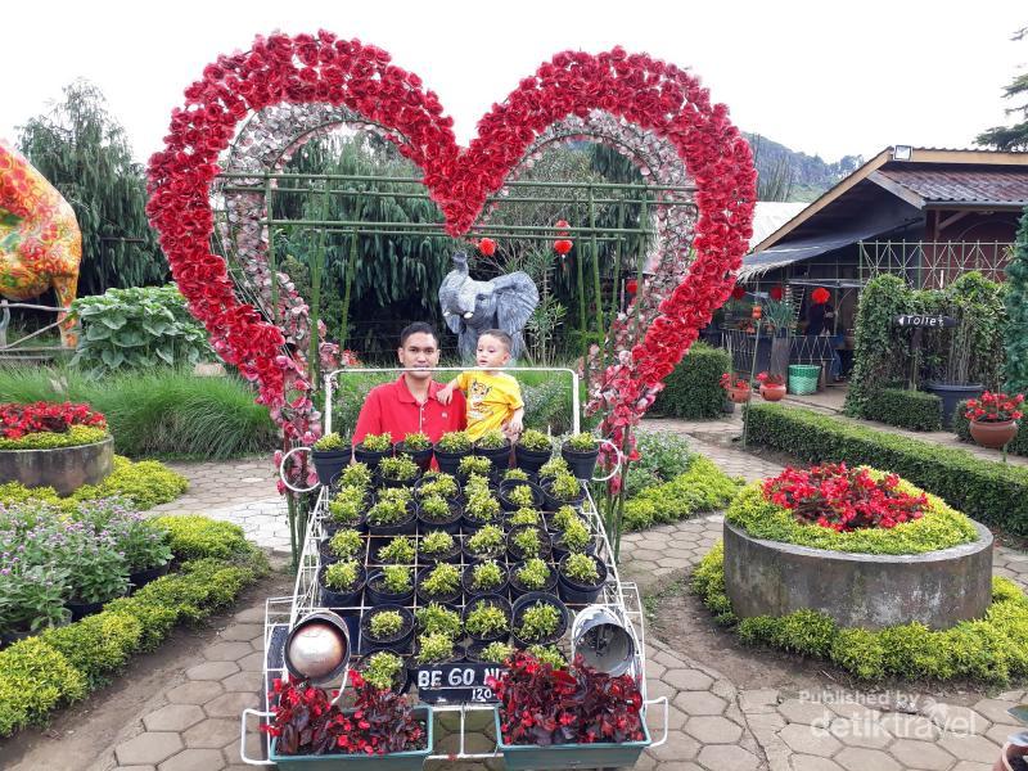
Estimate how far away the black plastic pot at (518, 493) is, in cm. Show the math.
Edge pixels: (498, 495), (544, 495)
Physical span ≈ 20.7 cm
Span in the image = 544 - 498 = 46 px
Focal length ≈ 760 px
Depth = focal length × physical span / span in the image = 760 × 20.7 / 46 = 342.0 cm
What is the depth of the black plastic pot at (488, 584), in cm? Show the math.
Edge pixels: (463, 581), (508, 581)
Physical span ≈ 17.3 cm
Span in the image = 508 - 463 = 45 px
Depth = focal length × physical span / span in the image = 760 × 17.3 / 45 = 292.2 cm
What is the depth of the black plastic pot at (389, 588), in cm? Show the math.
Edge pixels: (365, 588), (414, 588)
Physical span ≈ 18.8 cm
Span in the image = 414 - 365 = 49 px
Depth = focal length × physical span / span in the image = 760 × 18.8 / 49 = 291.6 cm
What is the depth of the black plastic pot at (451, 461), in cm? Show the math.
Edge pixels: (434, 453), (471, 453)
Physical span ≈ 18.4 cm
Span in the image = 471 - 434 = 37 px
Depth = focal length × physical span / span in the image = 760 × 18.4 / 37 = 377.9 cm
